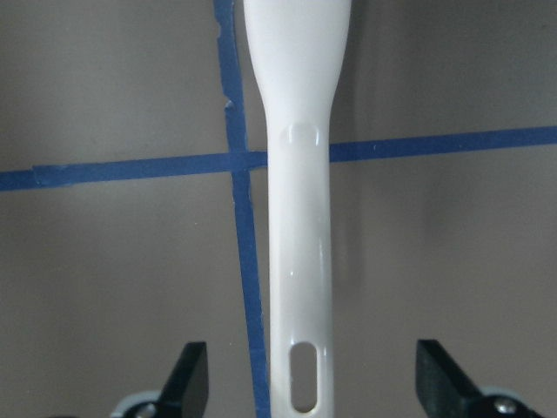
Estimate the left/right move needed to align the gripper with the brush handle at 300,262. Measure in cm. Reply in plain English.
The arm's lateral step to align the jaws with the brush handle at 300,262 is 0.5 cm to the left.
